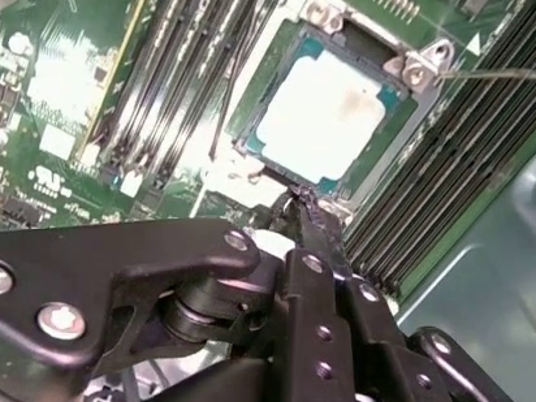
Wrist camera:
check: width of the cpu @ (x=329, y=115) < 10 centimetres? Write 1 for yes and 0 for no. 1
What is the depth value of the motherboard socket @ (x=245, y=152)? Approx. 22.7 centimetres
The cpu @ (x=329, y=115) — depth? Approx. 21.4 centimetres
